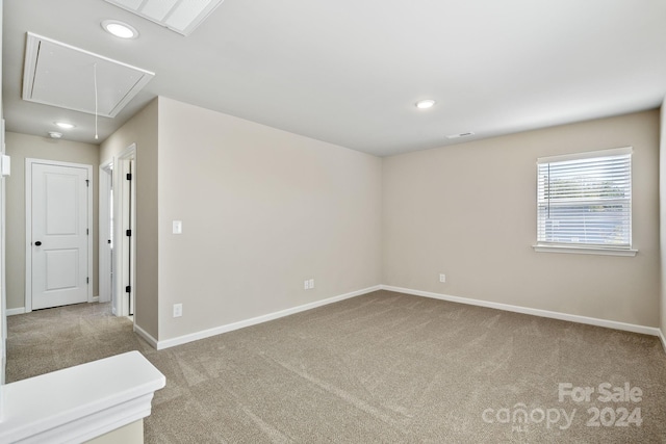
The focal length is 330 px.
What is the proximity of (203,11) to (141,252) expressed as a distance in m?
2.57

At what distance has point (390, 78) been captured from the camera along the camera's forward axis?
2.75 meters

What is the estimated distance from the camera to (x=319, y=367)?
2768 millimetres

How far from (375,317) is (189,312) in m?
2.20

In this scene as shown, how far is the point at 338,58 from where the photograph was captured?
2.42 meters

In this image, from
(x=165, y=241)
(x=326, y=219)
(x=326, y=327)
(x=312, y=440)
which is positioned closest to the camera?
(x=312, y=440)

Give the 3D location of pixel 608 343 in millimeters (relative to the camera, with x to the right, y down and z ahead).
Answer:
(2758, 1220, 3260)

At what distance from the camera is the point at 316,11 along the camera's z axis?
1.91 m

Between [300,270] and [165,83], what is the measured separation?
269 centimetres

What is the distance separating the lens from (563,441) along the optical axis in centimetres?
188

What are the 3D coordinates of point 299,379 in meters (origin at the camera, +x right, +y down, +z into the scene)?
(-0.27, 1.24, 2.58)

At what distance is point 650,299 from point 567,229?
1.06 metres

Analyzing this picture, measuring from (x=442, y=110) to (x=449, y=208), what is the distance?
6.25 feet

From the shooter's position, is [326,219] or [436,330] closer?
[436,330]

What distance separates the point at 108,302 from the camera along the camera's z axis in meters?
5.01

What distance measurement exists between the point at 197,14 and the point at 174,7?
119mm

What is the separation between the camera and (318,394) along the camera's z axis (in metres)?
2.35

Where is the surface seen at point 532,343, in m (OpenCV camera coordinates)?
(2.00, 1.22, 3.27)

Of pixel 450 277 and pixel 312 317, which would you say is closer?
pixel 312 317

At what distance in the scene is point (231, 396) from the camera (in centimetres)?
232

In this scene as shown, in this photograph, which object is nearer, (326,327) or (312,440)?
(312,440)

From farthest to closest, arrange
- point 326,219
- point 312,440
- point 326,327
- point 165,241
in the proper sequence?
point 326,219 → point 326,327 → point 165,241 → point 312,440

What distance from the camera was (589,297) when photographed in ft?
12.7
